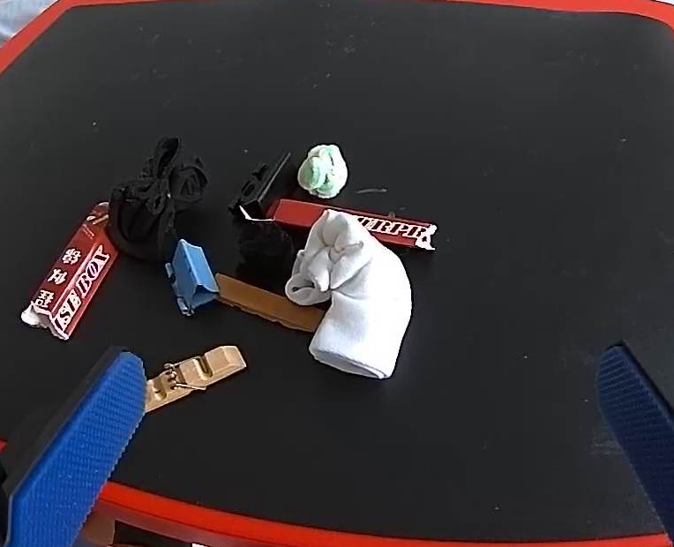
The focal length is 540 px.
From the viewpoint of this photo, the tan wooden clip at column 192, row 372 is 0.225 meters away.
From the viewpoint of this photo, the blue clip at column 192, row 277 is 0.246 meters away.
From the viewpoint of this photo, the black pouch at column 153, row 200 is 0.260 meters away.
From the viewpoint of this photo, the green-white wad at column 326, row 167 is 0.286 meters away.
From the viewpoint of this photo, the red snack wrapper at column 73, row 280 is 0.252 meters away.
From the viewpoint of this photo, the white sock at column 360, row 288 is 0.223 meters away.
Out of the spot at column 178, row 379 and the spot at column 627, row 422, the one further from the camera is the spot at column 178, row 379.
